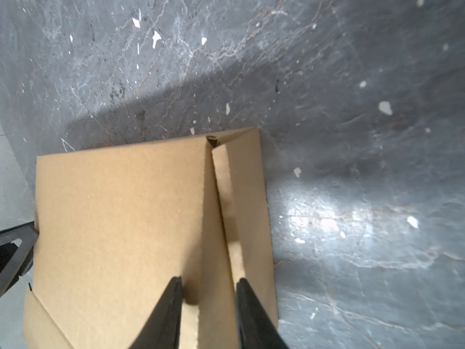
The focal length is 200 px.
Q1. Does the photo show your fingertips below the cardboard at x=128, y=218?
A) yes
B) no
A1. A)

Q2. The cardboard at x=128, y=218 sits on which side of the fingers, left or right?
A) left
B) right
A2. A)

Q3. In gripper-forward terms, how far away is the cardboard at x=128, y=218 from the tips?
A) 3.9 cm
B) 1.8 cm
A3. A)

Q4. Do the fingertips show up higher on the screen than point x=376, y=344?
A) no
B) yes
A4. B)

